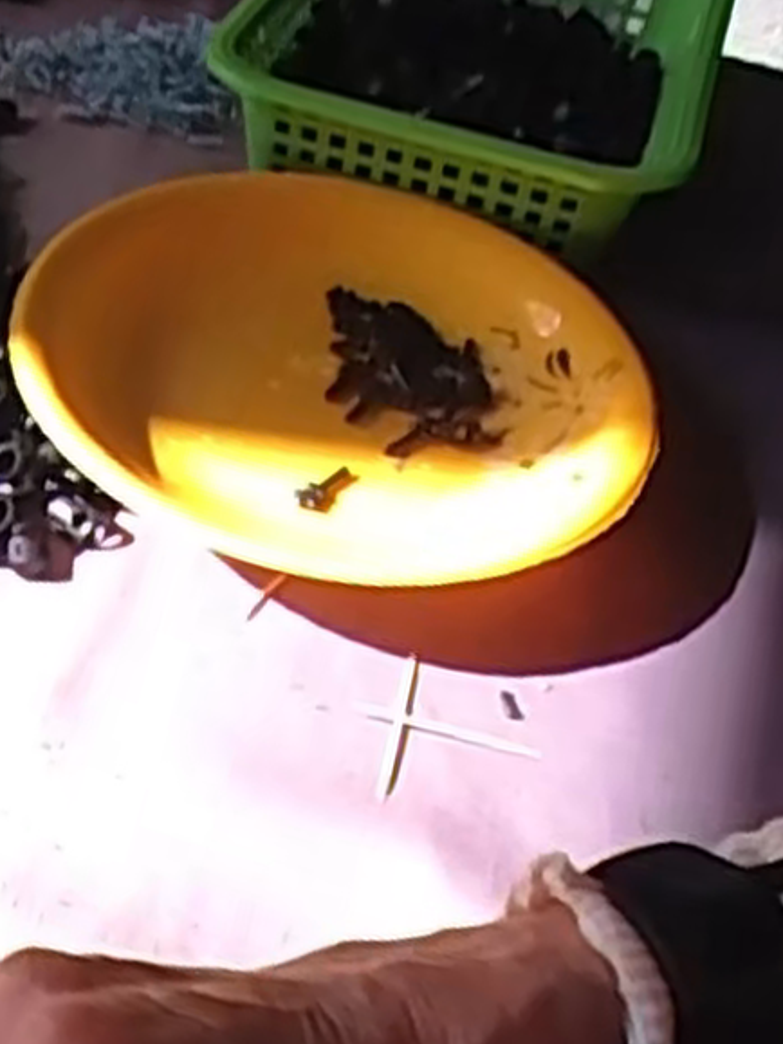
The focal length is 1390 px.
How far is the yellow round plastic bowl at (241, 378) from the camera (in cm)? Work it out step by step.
Opposite edges: (12, 301), (658, 452)
Actual size ≈ 26.7 cm
Size in the image = √((658 − 12)² + (452 − 301)²) = 663 px
Depth = focal length × actual size / size in the image = 1390 × 26.7 / 663 = 56.0 cm
